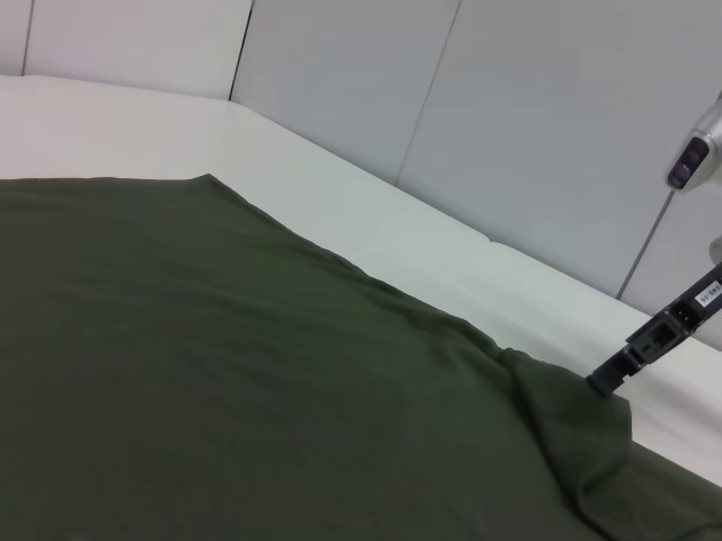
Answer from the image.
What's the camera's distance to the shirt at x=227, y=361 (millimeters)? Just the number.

460

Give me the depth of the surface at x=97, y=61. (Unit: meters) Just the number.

1.030

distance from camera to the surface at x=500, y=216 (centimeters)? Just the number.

98.5

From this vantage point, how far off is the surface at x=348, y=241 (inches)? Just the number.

30.1

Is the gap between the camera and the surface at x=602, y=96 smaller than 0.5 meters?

No.

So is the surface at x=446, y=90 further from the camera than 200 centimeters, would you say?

No.

